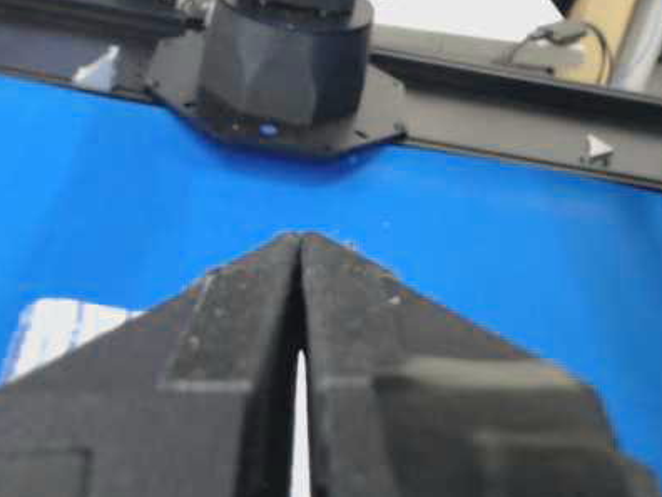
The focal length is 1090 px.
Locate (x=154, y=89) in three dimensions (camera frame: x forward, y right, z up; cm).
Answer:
(79.7, -13.0, 11.7)

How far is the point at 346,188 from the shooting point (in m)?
0.76

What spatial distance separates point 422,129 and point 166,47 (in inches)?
8.41

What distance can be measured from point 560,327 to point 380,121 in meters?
0.23

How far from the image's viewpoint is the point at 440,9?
1125 millimetres

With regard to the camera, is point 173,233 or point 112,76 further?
point 112,76

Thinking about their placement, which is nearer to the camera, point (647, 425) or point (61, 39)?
point (647, 425)

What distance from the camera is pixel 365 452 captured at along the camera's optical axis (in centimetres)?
7.6

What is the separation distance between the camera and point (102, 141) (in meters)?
0.75

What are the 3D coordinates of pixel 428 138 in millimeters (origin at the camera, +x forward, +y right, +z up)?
(845, 76, 86)

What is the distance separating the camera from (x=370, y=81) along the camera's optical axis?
2.852 ft

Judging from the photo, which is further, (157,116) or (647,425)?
(157,116)

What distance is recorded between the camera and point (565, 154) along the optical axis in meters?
0.87

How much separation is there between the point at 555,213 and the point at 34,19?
1.541ft

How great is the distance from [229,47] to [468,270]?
22.9 centimetres

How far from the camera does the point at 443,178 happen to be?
796 mm

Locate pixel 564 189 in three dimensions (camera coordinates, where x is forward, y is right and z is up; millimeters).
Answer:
(813, 174, 44)

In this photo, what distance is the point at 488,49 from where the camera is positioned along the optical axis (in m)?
1.08

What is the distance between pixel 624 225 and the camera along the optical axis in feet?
2.56

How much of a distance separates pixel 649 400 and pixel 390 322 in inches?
21.67

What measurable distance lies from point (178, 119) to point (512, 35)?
43.6cm
